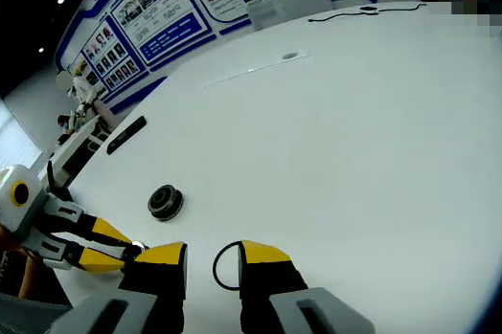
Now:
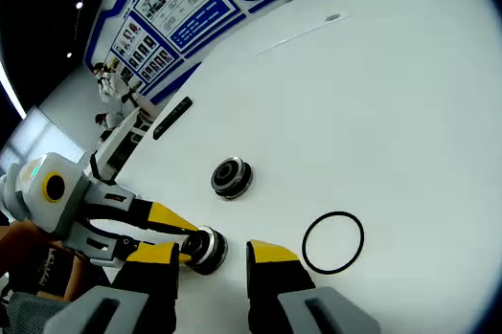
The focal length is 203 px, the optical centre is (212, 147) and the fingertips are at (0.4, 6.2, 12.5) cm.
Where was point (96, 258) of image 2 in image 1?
[48, 259]
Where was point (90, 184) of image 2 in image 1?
[48, 197]
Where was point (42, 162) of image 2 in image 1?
[11, 171]
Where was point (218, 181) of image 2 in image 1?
[154, 204]
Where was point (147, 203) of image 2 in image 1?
[92, 218]
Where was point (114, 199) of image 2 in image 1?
[66, 212]
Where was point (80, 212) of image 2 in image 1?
[38, 219]
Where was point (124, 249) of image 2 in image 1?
[72, 252]
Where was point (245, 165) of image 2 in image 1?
[177, 192]
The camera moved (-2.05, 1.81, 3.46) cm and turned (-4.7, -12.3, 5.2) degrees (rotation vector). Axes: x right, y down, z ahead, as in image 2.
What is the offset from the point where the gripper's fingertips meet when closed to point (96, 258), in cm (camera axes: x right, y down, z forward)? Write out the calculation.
In image 1: (48, 259)
Lens distortion: too large to triangulate
Depth ≈ 13.9 cm
Right of the camera ≈ -10.4 cm
Down from the camera ≈ 9.9 cm
Offset = (right, down, depth) - fingertips = (-10.4, 9.9, 13.9) - (0.4, 6.2, 12.5) = (-10.8, 3.7, 1.4) cm
Between the fingers? no
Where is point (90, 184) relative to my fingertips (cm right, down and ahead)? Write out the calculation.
In image 1: (48, 197)
Lens distortion: too large to triangulate
Depth ≈ 18.8 cm
Right of the camera ≈ -13.2 cm
Down from the camera ≈ 3.9 cm
Offset = (right, down, depth) - fingertips = (-13.2, 3.9, 18.8) - (0.4, 6.2, 12.5) = (-13.6, -2.3, 6.3) cm
Between the fingers? no
